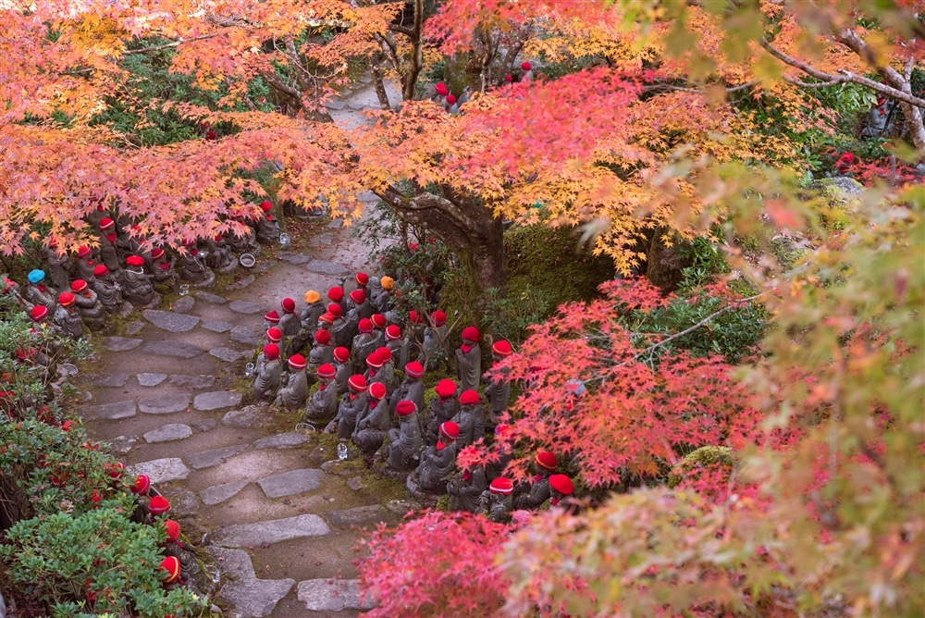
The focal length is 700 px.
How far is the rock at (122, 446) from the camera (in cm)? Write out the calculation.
Opposite edges: (110, 442), (136, 442)
Real size ≈ 35.7 cm
Size in pixels = 136 - 110 = 26 px
Depth = focal length × real size / size in pixels = 700 × 35.7 / 26 = 961.2 cm
